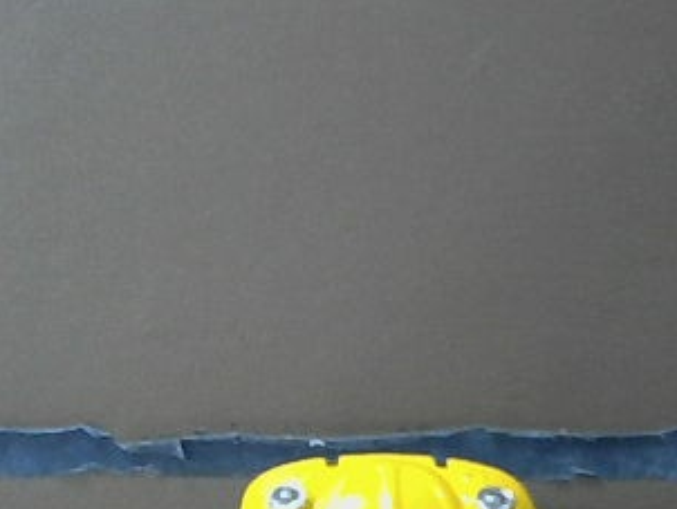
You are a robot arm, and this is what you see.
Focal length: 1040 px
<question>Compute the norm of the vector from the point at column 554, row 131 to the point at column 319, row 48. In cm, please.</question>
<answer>The actual distance between the point at column 554, row 131 and the point at column 319, row 48 is close to 4.9 centimeters.</answer>
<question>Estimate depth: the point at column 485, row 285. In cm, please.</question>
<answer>In camera coordinates, the point at column 485, row 285 has a depth of 19.8 centimeters.</answer>
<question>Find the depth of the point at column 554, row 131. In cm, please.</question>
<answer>From the lens, the point at column 554, row 131 is about 20.3 centimeters away.</answer>
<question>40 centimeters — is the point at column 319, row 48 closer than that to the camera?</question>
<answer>Yes</answer>
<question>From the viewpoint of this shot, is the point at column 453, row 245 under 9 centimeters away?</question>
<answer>No</answer>
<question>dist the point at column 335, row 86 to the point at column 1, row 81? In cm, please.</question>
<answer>The segment joining the point at column 335, row 86 and the point at column 1, row 81 has a length of 6.8 centimeters.</answer>
